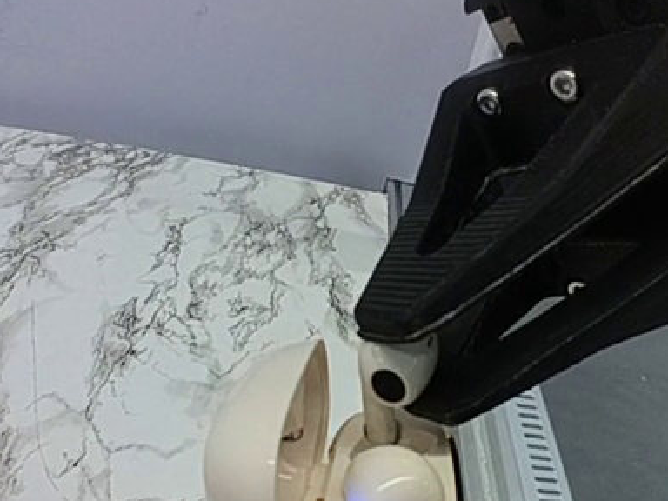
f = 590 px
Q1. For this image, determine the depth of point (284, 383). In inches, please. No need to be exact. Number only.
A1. 4

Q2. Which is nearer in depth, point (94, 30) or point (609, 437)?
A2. point (609, 437)

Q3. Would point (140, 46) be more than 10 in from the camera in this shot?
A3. Yes

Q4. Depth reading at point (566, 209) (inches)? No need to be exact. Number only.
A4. 4

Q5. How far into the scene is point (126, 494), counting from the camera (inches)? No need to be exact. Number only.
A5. 12

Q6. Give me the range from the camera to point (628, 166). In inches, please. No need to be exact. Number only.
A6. 4

